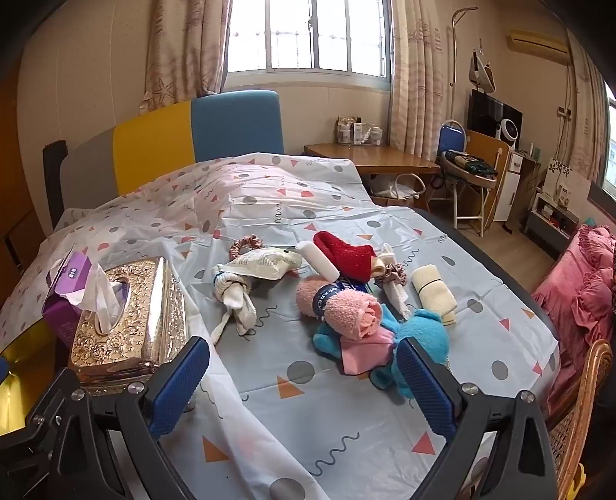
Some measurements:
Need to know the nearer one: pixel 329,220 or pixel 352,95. Pixel 329,220 is nearer the lens.
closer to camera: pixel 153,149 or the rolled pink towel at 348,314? The rolled pink towel at 348,314, I think.
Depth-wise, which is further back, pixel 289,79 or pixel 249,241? The more distant is pixel 289,79.
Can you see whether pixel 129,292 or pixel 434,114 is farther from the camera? That's pixel 434,114.
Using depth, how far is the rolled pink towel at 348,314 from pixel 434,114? About 1.525 meters apart.
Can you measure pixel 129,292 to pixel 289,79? Close to 1.330 meters.
